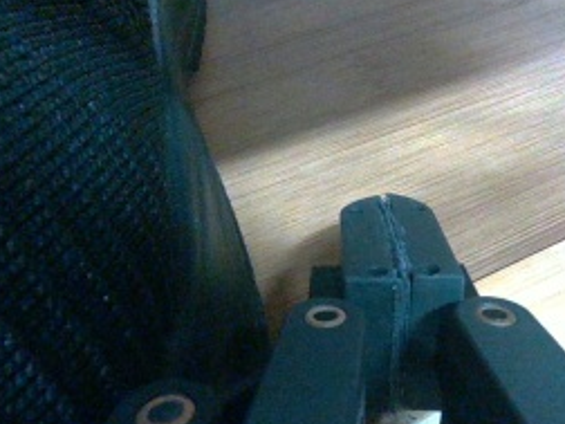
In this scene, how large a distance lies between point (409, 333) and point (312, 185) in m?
0.060

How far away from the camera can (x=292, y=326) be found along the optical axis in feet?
0.220

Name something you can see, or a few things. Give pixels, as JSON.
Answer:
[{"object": "black mesh shoe", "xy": [5, 180]}]

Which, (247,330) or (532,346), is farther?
(247,330)

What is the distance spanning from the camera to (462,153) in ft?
0.422

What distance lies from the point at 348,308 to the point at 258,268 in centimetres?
4.8

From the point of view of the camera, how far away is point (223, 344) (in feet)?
0.274

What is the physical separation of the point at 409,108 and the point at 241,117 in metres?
0.049

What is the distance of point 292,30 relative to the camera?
0.165m

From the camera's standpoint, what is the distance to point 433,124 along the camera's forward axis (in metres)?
0.135

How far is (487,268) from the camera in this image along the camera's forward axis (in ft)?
0.358

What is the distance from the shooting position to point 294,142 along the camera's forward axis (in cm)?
13.7

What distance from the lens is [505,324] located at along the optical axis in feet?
0.210

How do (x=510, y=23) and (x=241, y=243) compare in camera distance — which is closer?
(x=241, y=243)

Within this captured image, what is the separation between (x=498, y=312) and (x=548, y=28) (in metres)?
0.129

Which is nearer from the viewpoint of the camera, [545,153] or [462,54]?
[545,153]

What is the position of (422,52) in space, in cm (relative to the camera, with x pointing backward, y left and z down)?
(-15.3, -4.5, -5.1)

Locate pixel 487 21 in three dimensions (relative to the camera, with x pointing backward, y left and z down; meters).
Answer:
(-0.159, -0.069, -0.064)
